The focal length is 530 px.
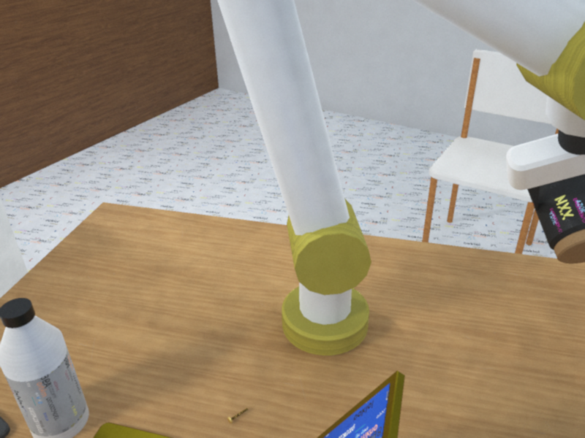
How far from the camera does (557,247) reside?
643 mm

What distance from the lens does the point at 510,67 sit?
7.127 ft

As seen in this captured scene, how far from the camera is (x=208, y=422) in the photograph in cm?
60.9

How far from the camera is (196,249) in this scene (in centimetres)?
89.6

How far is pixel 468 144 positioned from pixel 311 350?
6.239 ft

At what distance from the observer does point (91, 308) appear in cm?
77.6

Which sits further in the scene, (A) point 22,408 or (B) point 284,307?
(B) point 284,307

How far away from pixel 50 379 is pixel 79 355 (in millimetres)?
158

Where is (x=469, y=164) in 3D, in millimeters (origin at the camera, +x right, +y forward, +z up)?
(733, 2190, 225)

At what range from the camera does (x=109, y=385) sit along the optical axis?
25.84 inches

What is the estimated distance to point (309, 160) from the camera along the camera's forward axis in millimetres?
561

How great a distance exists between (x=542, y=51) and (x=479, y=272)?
0.467 m

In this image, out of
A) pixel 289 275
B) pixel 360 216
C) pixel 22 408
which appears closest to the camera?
pixel 22 408

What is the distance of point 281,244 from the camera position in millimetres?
904

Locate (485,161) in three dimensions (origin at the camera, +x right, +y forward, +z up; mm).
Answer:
(803, 2210, 239)

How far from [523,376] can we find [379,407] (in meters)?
0.320

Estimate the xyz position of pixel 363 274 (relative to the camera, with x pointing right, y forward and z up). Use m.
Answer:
(0.084, 0.632, -0.066)

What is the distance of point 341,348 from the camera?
2.241ft

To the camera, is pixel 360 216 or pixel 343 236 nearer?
pixel 343 236

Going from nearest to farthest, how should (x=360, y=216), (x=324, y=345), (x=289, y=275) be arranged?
(x=324, y=345), (x=289, y=275), (x=360, y=216)

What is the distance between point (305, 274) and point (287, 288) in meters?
0.188

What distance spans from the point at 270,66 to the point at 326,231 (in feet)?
0.646
